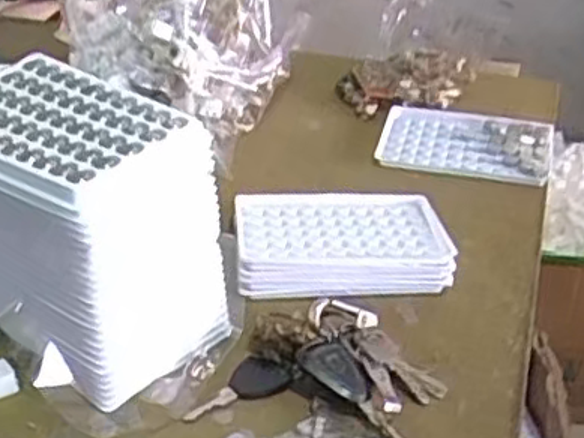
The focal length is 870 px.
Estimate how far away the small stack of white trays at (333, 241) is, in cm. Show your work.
Edges: (236, 252), (457, 248)
Actual size: about 14.1 cm
Size in the image = sqrt((457 - 236)^2 + (252 - 248)^2) = 221 px
Depth = focal length * actual size / size in the image = 870 * 14.1 / 221 = 55.5 cm
